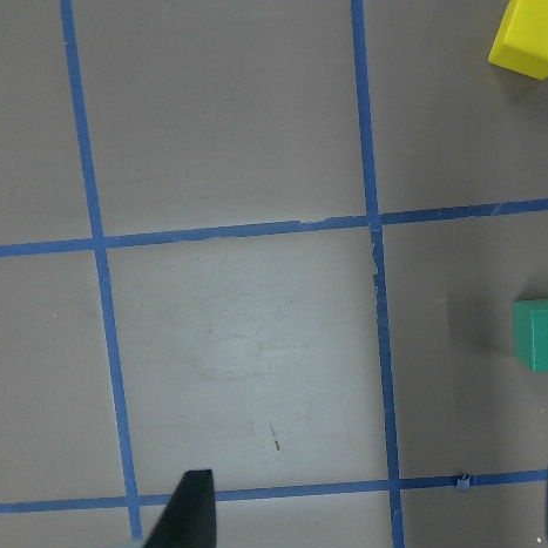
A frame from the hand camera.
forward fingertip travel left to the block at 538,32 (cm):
25.8
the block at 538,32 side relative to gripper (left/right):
right
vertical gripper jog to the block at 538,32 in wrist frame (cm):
21.1 up
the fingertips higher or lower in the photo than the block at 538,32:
lower
